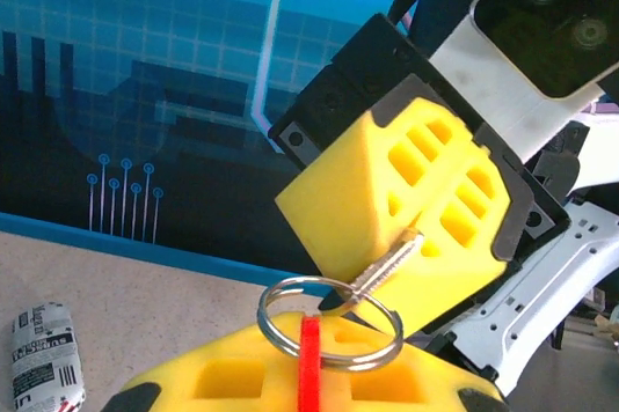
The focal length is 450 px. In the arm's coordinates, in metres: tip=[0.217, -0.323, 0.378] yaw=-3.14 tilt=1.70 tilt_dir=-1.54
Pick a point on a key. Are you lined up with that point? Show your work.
Key: pixel (390, 264)
Spot straight below the gripper: (306, 338)
Error right in the picture ≈ 0.012 m
Error up in the picture ≈ 0.000 m
Picture right, in the arm's axes = (cos(yaw), sin(yaw)) = (cos(-3.14), sin(-3.14)) = (-1.000, -0.002)
Picture up, in the arm's axes = (-sin(yaw), cos(yaw)) = (0.002, -1.000)
Move = error right × picture right + error up × picture up = 0.012 × (-1.000, -0.002) + 0.000 × (0.002, -1.000) = (-0.012, 0.000) m
New position = tip + move = (0.217, -0.323) + (-0.012, 0.000) = (0.205, -0.323) m
Length of the move = √((-0.012)² + 0.000²) = 0.012 m
Lined up (within 0.02 m)? 0.012 < 0.02, so yes
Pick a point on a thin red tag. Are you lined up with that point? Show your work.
Thin red tag: pixel (308, 388)
Spot straight below the gripper: (306, 338)
Error right in the picture ≈ -0.002 m
Error up in the picture ≈ -0.028 m
Picture right, in the arm's axes = (cos(yaw), sin(yaw)) = (cos(-3.14), sin(-3.14)) = (-1.000, -0.002)
Picture up, in the arm's axes = (-sin(yaw), cos(yaw)) = (0.002, -1.000)
Move = error right × picture right + error up × picture up = -0.002 × (-1.000, -0.002) + (-0.028) × (0.002, -1.000) = (0.002, 0.028) m
New position = tip + move = (0.217, -0.323) + (0.002, 0.028) = (0.219, -0.295) m
Length of the move = √(0.002² + 0.028²) = 0.028 m
Lined up (within 0.02 m)? 0.028 ≥ 0.02, so no
